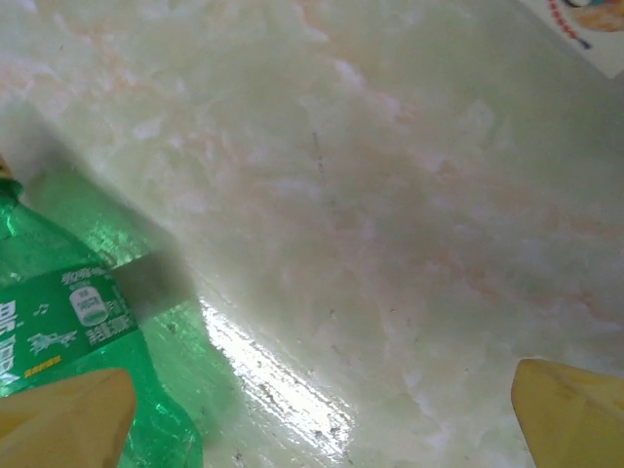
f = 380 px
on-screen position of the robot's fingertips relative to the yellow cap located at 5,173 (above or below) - below
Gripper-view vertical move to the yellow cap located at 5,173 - up
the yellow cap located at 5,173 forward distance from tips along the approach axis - 7.6 cm
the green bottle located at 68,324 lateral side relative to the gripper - left
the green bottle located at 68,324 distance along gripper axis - 3.4 cm
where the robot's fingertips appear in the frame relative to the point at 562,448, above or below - above
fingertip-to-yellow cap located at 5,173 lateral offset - 12.4 cm left
